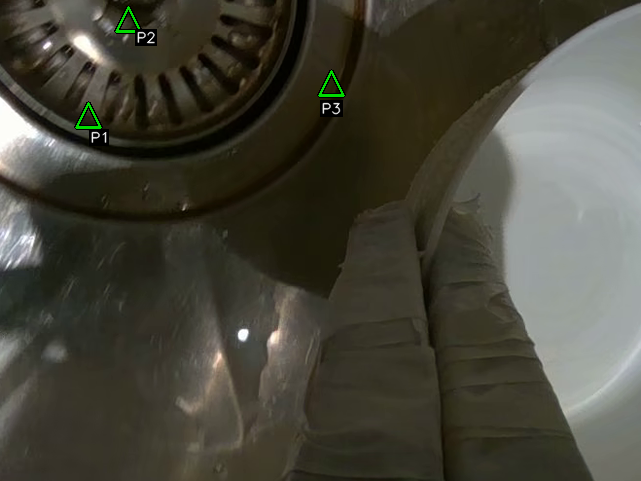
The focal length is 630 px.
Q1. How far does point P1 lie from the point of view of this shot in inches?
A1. Approximately 6.2 inches.

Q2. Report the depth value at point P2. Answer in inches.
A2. Approximately 6.2 inches.

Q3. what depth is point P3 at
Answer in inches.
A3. Approximately 7.0 inches.

